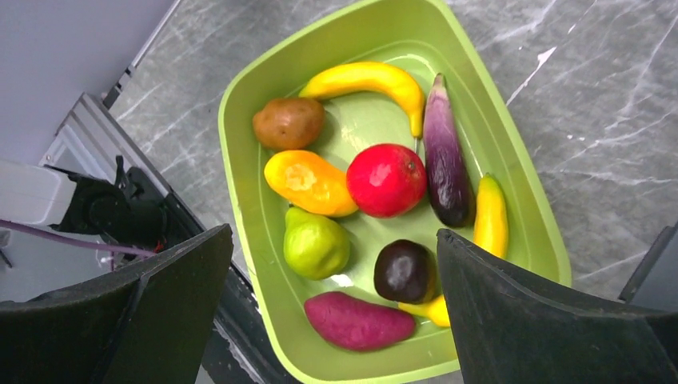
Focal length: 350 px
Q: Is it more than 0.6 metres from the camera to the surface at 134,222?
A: nope
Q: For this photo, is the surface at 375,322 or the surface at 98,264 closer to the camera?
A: surface at 375,322
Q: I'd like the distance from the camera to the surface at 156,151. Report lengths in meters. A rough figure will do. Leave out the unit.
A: 0.53
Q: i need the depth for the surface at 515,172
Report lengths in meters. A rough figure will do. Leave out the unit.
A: 0.30
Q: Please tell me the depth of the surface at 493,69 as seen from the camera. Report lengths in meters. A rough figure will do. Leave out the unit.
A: 0.38
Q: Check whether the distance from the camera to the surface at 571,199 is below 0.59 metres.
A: yep
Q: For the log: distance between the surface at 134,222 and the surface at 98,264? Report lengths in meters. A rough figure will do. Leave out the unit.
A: 0.17
